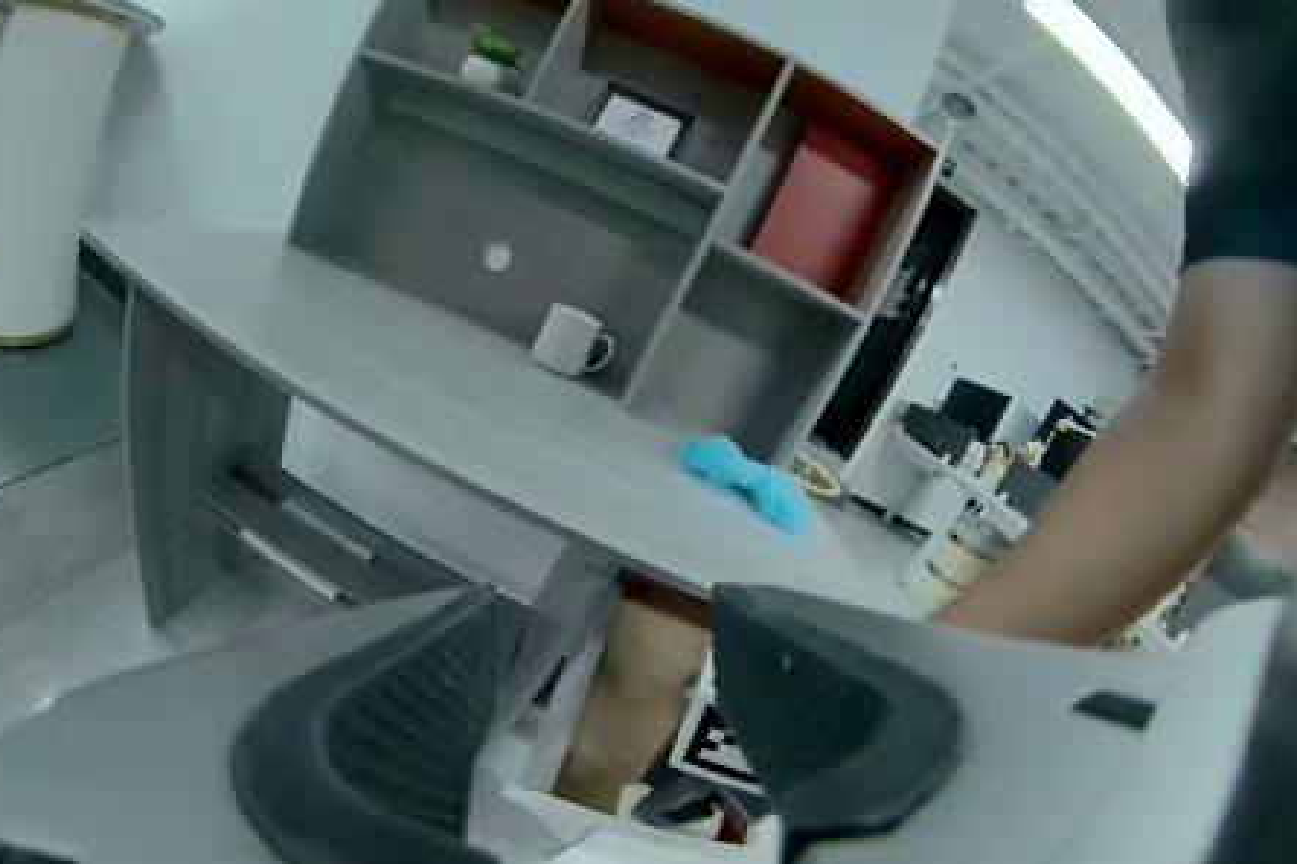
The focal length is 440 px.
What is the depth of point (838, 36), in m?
0.601
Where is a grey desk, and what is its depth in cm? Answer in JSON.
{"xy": [408, 373], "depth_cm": 43.1}
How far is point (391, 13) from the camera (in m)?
0.567
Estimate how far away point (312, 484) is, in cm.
86.6
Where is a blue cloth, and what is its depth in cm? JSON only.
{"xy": [748, 478], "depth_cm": 51.2}
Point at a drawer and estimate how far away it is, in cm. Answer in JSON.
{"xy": [623, 682], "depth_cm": 36.9}
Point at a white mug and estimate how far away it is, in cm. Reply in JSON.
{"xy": [571, 338], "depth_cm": 65.2}
